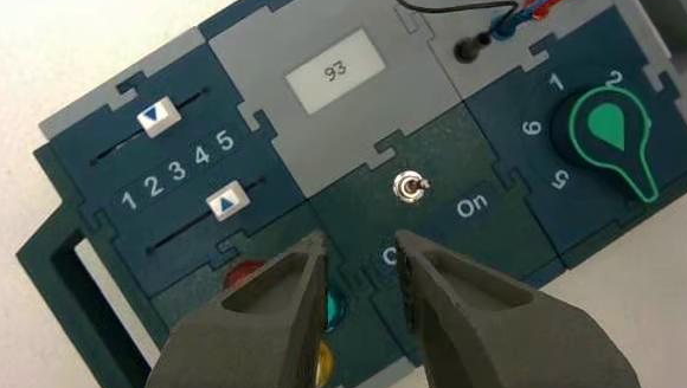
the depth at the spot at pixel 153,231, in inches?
About 10.5 inches

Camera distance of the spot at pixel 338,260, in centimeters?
About 27.3 centimeters

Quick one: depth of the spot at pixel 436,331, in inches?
About 4.6 inches

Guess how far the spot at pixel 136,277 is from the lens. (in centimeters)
About 26.7 centimeters

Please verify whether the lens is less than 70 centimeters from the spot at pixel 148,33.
Yes

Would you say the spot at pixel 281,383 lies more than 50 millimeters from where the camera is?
Yes

